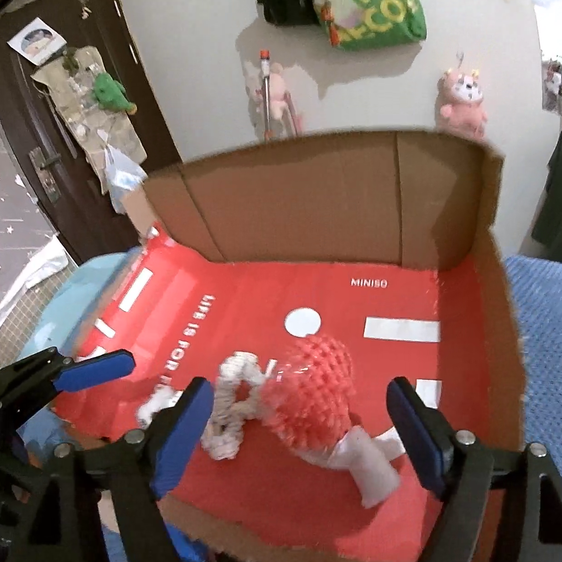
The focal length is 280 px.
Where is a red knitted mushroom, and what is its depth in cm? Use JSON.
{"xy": [309, 393], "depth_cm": 15.0}
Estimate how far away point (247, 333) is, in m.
0.257
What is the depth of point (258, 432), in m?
0.191
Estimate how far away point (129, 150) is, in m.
0.978
